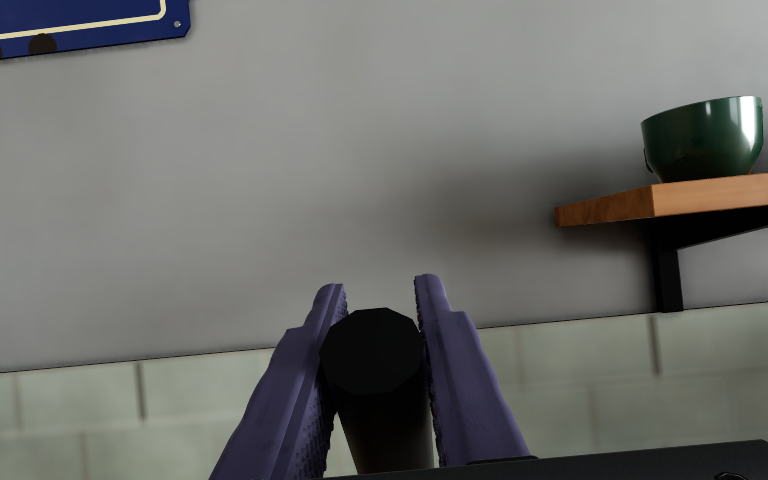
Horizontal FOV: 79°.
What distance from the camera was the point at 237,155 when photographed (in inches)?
21.82

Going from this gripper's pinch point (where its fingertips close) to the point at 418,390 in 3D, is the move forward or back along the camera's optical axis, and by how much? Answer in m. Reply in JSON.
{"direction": "back", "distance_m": 0.078}

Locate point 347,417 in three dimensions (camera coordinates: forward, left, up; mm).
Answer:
(132, 10, -51)

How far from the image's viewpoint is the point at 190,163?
55.7 cm

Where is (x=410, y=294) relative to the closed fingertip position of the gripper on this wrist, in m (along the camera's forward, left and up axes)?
(0.338, -0.032, -0.035)

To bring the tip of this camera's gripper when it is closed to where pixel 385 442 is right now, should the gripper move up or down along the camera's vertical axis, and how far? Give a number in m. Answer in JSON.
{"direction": "down", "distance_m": 0.031}

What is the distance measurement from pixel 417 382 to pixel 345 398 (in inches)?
0.78

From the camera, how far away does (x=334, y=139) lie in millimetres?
549

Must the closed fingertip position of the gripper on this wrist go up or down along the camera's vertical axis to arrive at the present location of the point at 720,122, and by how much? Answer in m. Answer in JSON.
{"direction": "up", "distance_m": 0.123}

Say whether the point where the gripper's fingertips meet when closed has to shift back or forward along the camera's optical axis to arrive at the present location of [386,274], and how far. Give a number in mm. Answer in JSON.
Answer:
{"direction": "forward", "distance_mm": 339}

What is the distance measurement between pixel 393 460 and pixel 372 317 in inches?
1.82

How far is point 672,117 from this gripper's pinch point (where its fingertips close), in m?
0.332

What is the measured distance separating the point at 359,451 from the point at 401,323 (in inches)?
1.77

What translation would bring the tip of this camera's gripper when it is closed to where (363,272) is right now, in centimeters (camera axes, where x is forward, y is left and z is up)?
(34.0, 2.3, -1.0)

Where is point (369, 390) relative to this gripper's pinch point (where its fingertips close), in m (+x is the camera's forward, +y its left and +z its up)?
(-0.087, 0.003, -0.010)

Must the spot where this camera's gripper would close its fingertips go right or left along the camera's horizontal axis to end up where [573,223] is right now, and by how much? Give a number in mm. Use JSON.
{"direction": "right", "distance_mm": 192}

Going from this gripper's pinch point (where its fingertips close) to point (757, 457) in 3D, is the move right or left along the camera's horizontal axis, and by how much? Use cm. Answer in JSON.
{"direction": "right", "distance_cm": 5.6}

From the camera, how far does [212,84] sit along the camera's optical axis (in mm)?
556

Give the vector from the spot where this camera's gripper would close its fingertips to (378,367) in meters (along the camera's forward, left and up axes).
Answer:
(-0.082, 0.001, -0.006)

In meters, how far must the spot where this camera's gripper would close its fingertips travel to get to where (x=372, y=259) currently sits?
0.340
